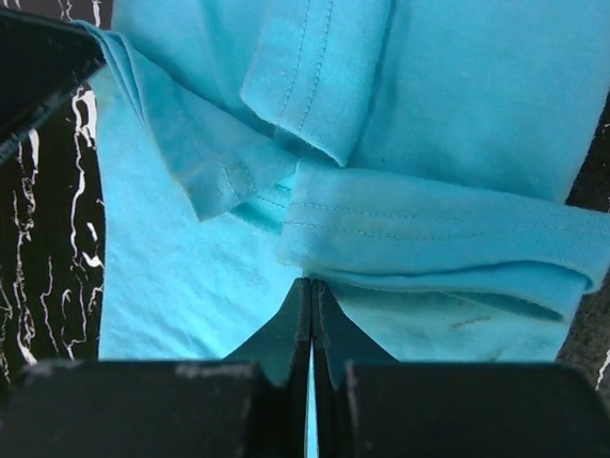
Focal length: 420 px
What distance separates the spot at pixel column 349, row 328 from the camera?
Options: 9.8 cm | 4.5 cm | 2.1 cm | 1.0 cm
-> 9.8 cm
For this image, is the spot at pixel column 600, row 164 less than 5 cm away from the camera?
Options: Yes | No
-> No
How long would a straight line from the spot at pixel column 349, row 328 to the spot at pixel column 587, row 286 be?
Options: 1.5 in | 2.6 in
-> 2.6 in
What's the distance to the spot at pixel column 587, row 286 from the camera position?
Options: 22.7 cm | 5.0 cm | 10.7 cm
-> 10.7 cm
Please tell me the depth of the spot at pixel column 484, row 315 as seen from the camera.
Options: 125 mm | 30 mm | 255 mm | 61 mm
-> 125 mm
